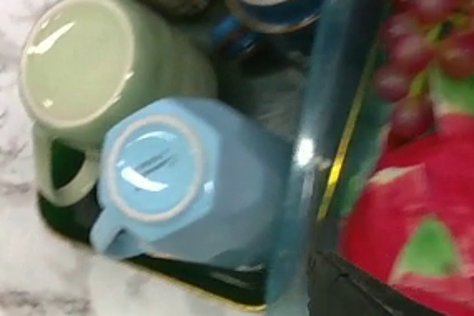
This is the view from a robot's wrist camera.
Input: If a cord tied at the lens exactly reached the handle at (74,190), would it be too short for the light blue mug at (192,178)?
[A] no
[B] yes
Output: A
Input: If the aim is to nudge the light blue mug at (192,178) so it ends up further from the handle at (74,190), should the gripper contact the light blue mug at (192,178) on its right or left side from the camera's perspective?
[A] right
[B] left
Output: B
Input: In a 1x2 grid whose cells are indexed by decreasing x, which cell contains the handle at (74,190), column 1 or column 0?
[A] column 0
[B] column 1
Output: B
Input: Scanning the image from right to left, is the pale green mug at (103,57) passed before the light blue mug at (192,178)?
[A] yes
[B] no
Output: B
Input: Suppose scene points in front of the lens get negative z values. Which object's z is the minimum of the two, the handle at (74,190) or the light blue mug at (192,178)?
[A] the light blue mug
[B] the handle
Output: B
